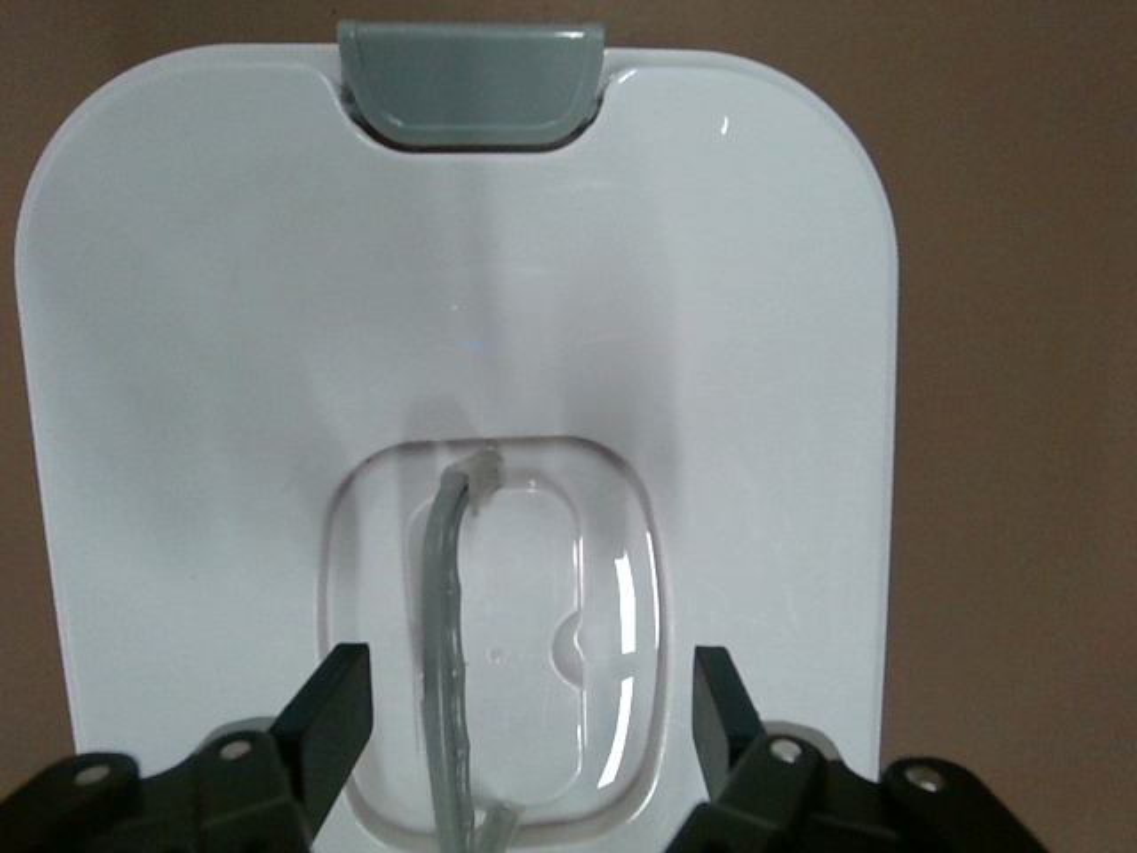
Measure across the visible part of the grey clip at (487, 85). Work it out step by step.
True span: about 6.0 cm
Endpoints: (345, 84), (597, 86)
Span in pixels = sqrt((597 - 345)^2 + (86 - 84)^2) = 252 px
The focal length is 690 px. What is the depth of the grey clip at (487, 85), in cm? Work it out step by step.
Depth = focal length * true span / span in pixels = 690 * 6.0 / 252 = 16.4 cm
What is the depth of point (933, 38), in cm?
33.1
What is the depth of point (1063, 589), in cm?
38.1
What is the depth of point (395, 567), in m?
0.187
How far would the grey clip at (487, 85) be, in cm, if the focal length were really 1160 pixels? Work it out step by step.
Depth = focal length * true span / span in pixels = 1160 * 6.0 / 252 = 27.6 cm
